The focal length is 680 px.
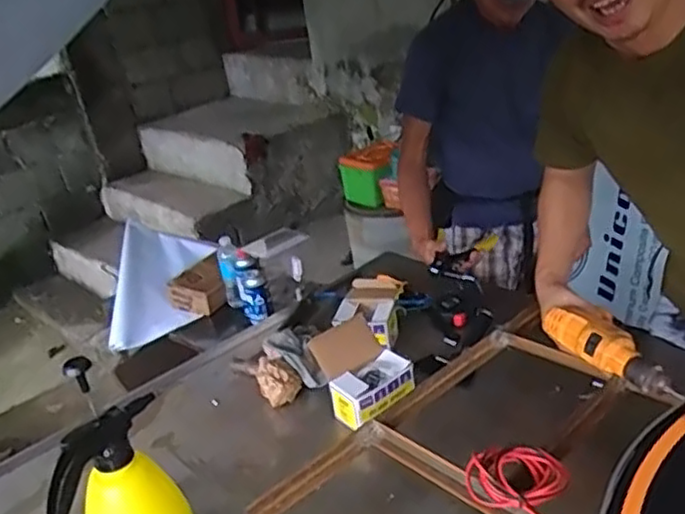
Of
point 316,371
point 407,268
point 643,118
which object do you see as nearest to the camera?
point 643,118

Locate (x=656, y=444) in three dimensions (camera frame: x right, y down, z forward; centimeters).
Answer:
(38.8, 23.2, 83.7)

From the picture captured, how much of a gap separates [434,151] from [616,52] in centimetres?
73.8

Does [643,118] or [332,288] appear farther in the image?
[332,288]

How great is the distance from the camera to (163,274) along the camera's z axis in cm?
216.3

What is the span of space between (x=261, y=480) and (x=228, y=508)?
65 mm

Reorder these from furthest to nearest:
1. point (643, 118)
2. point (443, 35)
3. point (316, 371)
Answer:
point (443, 35) > point (316, 371) > point (643, 118)

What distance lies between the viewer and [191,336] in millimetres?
2082

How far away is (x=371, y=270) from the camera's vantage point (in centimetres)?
180.8

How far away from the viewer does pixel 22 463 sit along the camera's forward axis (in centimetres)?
124.5

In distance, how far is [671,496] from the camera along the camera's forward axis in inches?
30.39

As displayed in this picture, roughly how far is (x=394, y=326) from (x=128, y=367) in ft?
3.77

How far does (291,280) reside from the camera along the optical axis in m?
1.93

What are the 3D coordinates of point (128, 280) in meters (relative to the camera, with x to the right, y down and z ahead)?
(-0.650, 0.072, 2.097)

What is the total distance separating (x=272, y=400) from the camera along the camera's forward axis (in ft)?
4.21

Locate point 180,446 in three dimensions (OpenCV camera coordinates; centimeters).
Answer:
(-29.5, 34.5, 125.3)

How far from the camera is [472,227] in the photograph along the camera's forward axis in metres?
1.77

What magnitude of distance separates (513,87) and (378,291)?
589 mm

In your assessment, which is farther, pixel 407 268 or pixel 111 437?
pixel 407 268

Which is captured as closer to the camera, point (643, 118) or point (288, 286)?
point (643, 118)

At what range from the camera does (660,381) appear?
94.8cm

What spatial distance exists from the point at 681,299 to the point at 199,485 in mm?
910

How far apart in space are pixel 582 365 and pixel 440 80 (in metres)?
0.74
